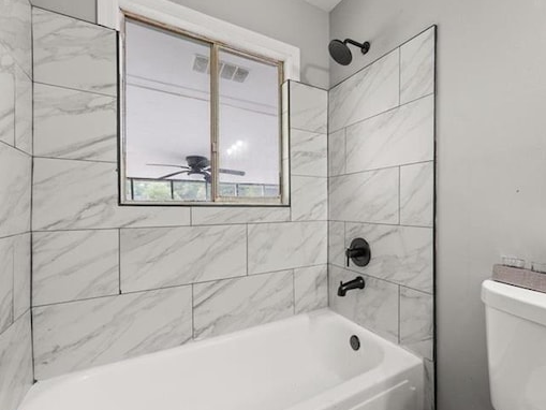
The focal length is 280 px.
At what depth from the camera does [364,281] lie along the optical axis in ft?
5.19

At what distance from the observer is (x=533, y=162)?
0.88 m

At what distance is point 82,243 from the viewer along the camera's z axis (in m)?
1.36

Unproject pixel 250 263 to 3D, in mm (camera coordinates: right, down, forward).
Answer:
(-123, 348, 1685)

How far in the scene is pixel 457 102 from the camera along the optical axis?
1127 millimetres

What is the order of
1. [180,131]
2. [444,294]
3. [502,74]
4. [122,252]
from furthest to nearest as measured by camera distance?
[180,131]
[122,252]
[444,294]
[502,74]

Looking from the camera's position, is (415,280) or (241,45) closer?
(415,280)

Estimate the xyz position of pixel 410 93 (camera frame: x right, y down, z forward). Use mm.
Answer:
(680, -545, 1322)

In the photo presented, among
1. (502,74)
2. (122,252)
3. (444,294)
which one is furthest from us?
(122,252)

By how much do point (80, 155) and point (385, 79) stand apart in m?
1.53

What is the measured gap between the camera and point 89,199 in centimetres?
137

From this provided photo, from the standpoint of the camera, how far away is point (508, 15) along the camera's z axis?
0.95 metres

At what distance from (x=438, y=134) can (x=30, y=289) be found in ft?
6.18

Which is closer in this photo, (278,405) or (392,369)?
(392,369)

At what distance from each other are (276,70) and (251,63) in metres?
0.17

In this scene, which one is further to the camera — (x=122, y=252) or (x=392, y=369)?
(x=122, y=252)

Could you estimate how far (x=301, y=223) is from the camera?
183 centimetres

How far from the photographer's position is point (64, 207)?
1335mm

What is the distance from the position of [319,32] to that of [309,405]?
2142 millimetres

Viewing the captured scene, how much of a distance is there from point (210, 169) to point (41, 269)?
0.89 m

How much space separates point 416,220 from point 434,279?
28cm

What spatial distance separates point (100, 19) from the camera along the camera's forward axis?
4.60 ft

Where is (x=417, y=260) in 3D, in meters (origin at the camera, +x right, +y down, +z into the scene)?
(0.70, 0.26, 1.28)
